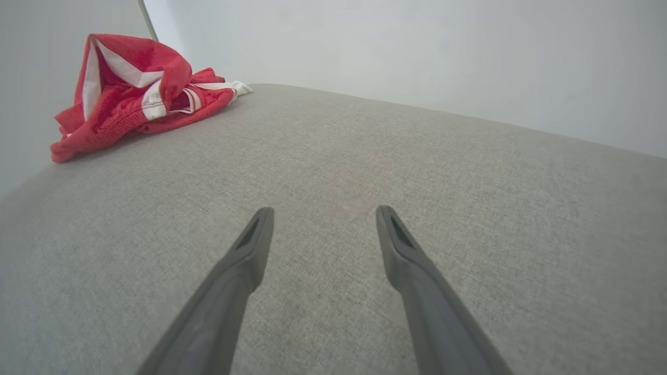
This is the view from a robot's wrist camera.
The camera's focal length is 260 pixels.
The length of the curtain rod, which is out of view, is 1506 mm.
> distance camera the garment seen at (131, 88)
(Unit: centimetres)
34
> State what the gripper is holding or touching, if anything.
nothing
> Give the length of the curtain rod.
1506 mm
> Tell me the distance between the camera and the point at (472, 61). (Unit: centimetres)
45
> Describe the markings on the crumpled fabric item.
white stripes on red
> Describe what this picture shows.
Two dark gripper fingers point over a grey, finely textured surface, with a crumpled red and white fabric item at the upper left against a pale wall.
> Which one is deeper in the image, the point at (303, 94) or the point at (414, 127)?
point at (303, 94)
